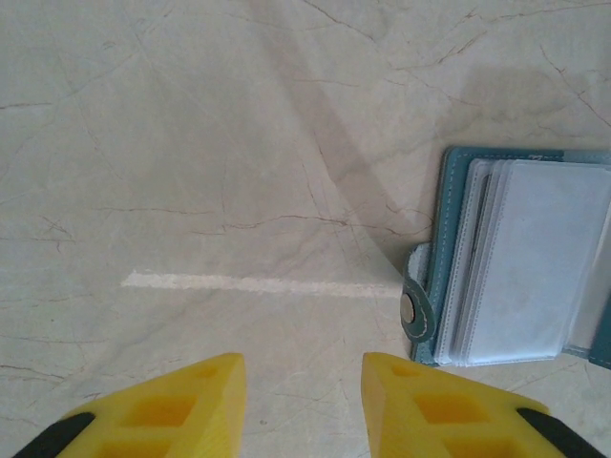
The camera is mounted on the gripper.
### Based on this wrist cam shot, is the wallet at pixel (508, 285) left of where the TCP is now?
[A] Yes
[B] No
[B]

### Determine the axial distance between the fingertips and the wallet at pixel (508, 285).
[A] 113 millimeters
[B] 185 millimeters
[C] 68 millimeters
[C]

